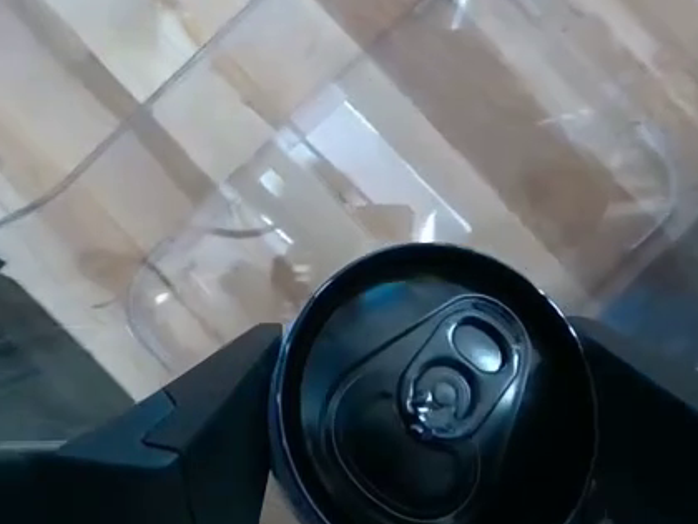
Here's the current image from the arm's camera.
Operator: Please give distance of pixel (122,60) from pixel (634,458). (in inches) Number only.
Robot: 10
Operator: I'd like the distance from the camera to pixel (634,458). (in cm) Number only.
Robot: 8
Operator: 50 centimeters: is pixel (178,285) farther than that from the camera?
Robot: no
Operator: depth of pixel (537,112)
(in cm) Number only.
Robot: 23
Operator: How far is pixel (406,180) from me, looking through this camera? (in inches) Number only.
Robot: 9
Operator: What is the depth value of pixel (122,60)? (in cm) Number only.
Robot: 24
